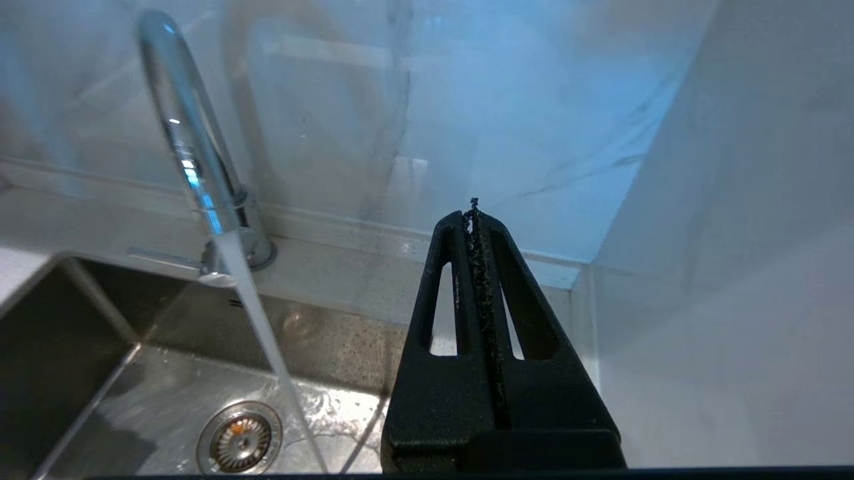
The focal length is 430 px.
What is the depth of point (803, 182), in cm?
22.2
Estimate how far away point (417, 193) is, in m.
0.481
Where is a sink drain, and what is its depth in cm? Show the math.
Location: (241, 435)
Endpoints: (199, 438), (280, 436)
Size in the image = √((280 − 199)² + (438 − 436)²) = 81 px
True size ≈ 11.1 cm
Depth = focal length × true size ÷ size in the image = 430 × 11.1 ÷ 81 = 58.9 cm
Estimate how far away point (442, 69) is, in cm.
37.2
